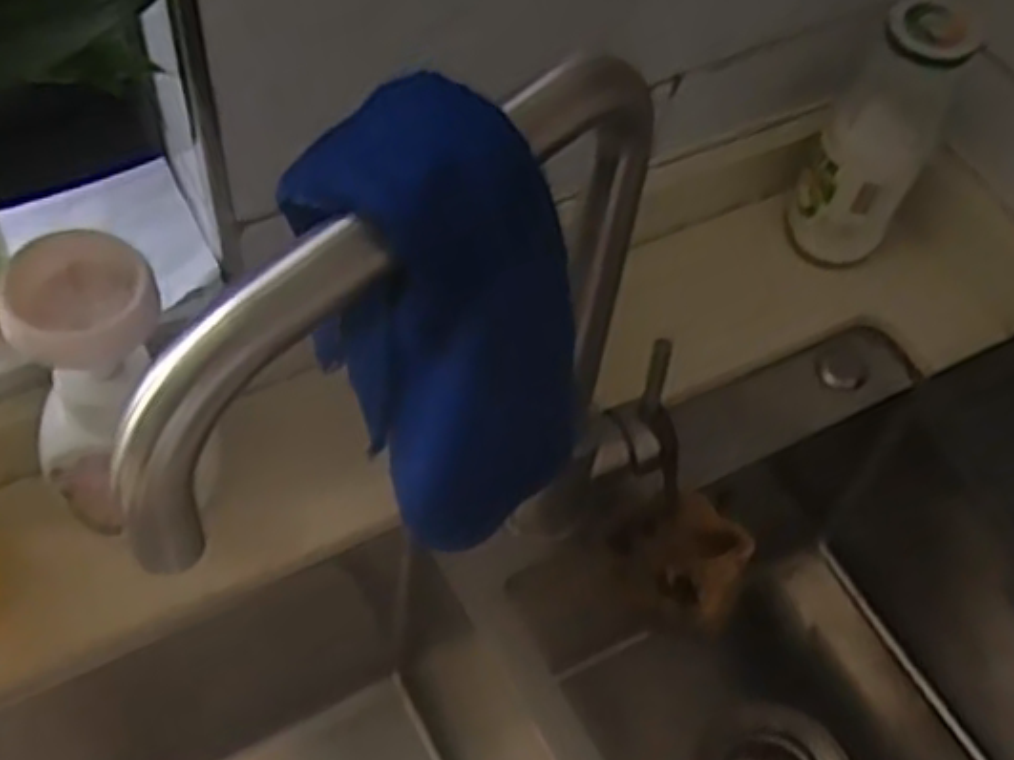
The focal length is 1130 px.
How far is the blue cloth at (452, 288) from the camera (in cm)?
36.5
